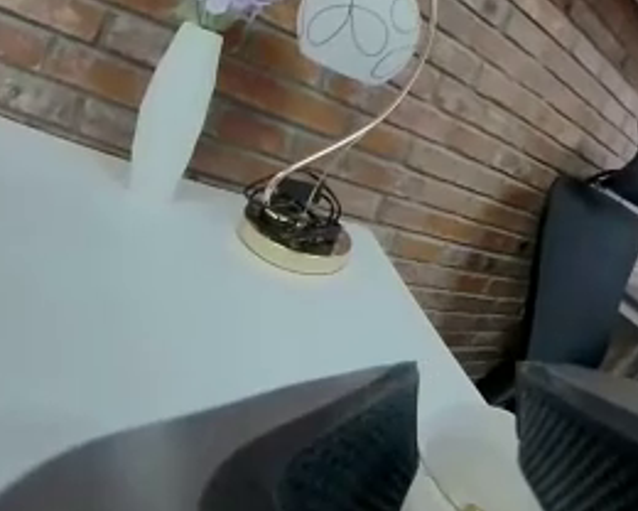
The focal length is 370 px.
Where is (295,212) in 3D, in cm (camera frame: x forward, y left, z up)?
(49.9, 3.1, 5.4)

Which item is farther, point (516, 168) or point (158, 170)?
point (516, 168)

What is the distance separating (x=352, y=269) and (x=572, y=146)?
1.989 ft

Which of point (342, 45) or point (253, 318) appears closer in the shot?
point (342, 45)

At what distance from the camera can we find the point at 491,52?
53.9cm

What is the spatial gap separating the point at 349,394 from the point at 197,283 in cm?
33.8

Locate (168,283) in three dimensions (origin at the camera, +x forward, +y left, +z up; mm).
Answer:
(392, 149, -30)

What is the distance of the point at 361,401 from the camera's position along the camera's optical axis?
0.091 metres

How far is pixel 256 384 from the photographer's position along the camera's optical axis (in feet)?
1.081

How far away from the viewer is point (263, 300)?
0.419 meters

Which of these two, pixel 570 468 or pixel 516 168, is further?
pixel 516 168

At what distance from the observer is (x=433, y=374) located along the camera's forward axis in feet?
1.279

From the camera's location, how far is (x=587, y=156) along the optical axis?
0.710 metres

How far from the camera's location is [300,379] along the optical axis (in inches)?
13.67

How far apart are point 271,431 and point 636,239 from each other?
43.27 inches

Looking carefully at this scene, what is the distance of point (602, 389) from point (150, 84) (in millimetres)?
484

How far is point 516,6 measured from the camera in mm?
493
